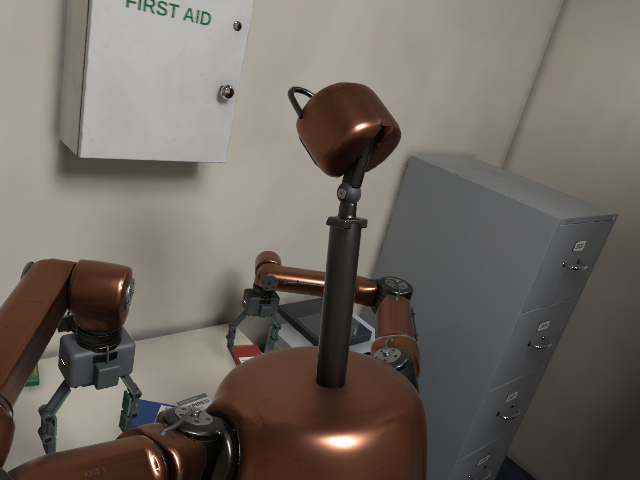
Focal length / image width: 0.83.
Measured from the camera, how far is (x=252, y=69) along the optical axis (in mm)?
1474

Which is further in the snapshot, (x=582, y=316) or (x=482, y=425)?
(x=582, y=316)

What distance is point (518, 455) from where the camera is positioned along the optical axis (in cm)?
255.6

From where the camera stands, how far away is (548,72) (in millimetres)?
2333

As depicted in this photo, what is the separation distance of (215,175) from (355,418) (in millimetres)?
937

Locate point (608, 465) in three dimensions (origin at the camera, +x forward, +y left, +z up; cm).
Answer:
(224.7, -121.7, -95.1)

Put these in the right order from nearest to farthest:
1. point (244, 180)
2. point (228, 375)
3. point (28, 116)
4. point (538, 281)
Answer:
1. point (228, 375)
2. point (28, 116)
3. point (244, 180)
4. point (538, 281)

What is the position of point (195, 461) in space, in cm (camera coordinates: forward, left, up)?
(74.3, 17.4, -30.9)

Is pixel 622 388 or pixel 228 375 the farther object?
pixel 622 388

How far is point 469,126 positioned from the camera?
2.23 meters

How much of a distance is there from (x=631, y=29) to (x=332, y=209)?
1.38 meters

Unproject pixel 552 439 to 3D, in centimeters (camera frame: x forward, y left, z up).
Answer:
(242.4, -105.8, -90.8)

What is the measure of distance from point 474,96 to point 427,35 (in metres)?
0.42

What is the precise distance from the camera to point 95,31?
3.437ft

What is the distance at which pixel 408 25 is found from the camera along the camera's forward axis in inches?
69.63

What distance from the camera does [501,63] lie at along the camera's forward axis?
7.148 ft

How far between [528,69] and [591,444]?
64.74 inches

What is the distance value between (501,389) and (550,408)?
26.05 inches

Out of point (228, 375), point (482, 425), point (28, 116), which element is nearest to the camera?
point (228, 375)

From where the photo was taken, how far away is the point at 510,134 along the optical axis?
96.53 inches

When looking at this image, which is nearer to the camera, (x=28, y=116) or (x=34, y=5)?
(x=34, y=5)

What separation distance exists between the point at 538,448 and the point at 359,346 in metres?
1.25

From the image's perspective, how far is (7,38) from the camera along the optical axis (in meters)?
1.09
